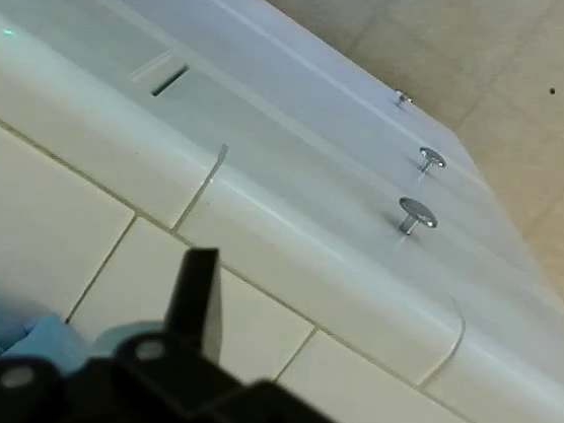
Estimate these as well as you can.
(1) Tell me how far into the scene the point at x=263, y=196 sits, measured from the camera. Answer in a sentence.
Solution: The camera is 15.1 inches from the point at x=263, y=196.
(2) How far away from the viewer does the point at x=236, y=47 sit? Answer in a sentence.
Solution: It's 27.7 inches away.
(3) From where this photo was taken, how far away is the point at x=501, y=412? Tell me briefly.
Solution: Looks like 15.9 inches.
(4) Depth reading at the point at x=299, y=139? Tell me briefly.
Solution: 21.5 inches from the camera.
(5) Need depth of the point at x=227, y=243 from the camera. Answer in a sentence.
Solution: The depth is 15.0 inches.
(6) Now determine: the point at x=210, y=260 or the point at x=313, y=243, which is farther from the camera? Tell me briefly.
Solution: The point at x=313, y=243, by depth.
